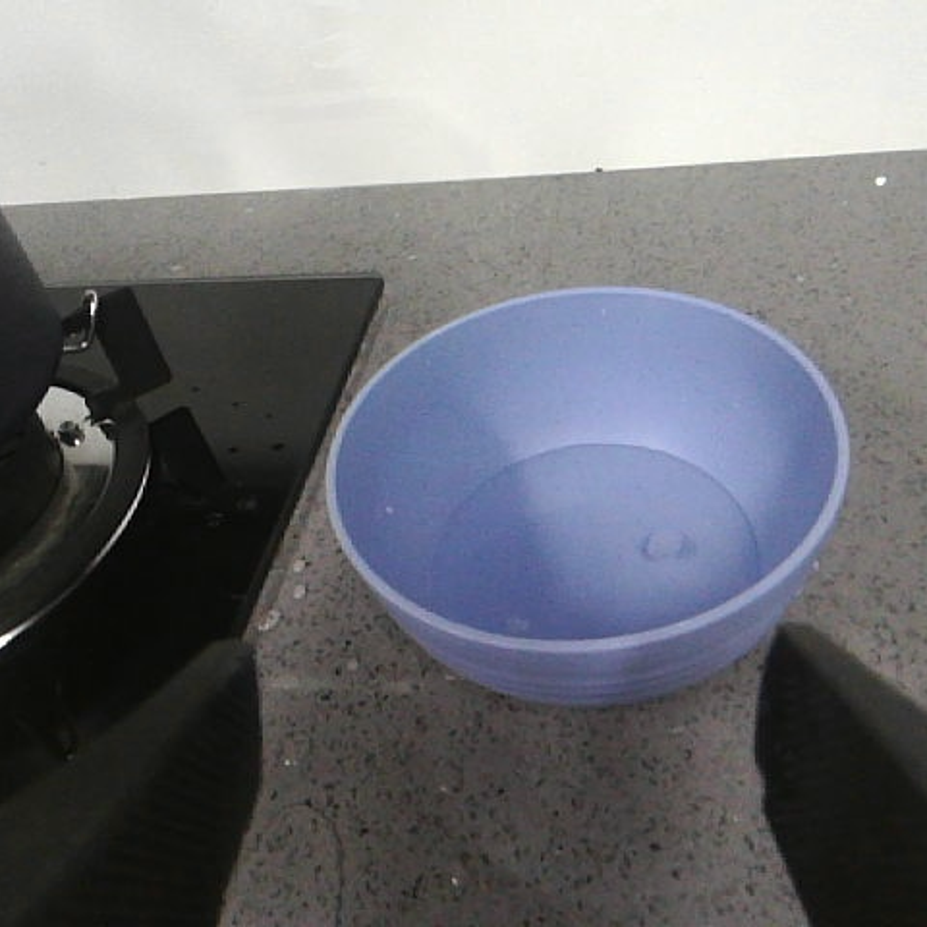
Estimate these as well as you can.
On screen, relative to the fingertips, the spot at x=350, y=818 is lower.
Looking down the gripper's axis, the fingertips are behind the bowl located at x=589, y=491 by 8.4 inches.
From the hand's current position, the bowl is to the right.
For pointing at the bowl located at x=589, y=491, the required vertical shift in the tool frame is down.
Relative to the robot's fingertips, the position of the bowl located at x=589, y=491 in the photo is higher.
